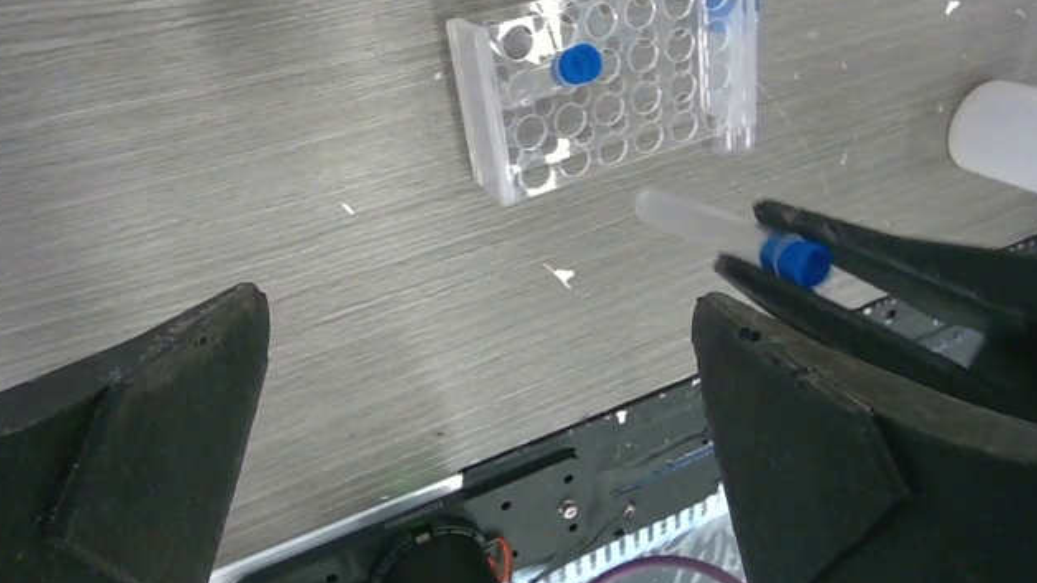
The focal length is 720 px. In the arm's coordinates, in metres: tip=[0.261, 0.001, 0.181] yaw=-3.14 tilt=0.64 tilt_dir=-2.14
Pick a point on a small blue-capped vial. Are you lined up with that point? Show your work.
Small blue-capped vial: at (580, 58)
Going straight down, the gripper lands at: (331, 126)
Gap right in the image ≈ 0.110 m
Gap up in the image ≈ 0.023 m
Image right, in the arm's axes = (cos(yaw), sin(yaw)) = (cos(-3.14), sin(-3.14)) = (-1.000, -0.002)
Image up, in the arm's axes = (-sin(yaw), cos(yaw)) = (0.002, -1.000)
Move = gap right × image right + gap up × image up = 0.110 × (-1.000, -0.002) + 0.023 × (0.002, -1.000) = (-0.110, -0.023) m
Goal = tip + move = (0.261, 0.001) + (-0.110, -0.023) = (0.151, -0.022) m
Distance to move = √((-0.110)² + (-0.023)²) = 0.112 m
Lined up (within 0.02 m)? 0.112 ≥ 0.02, so no
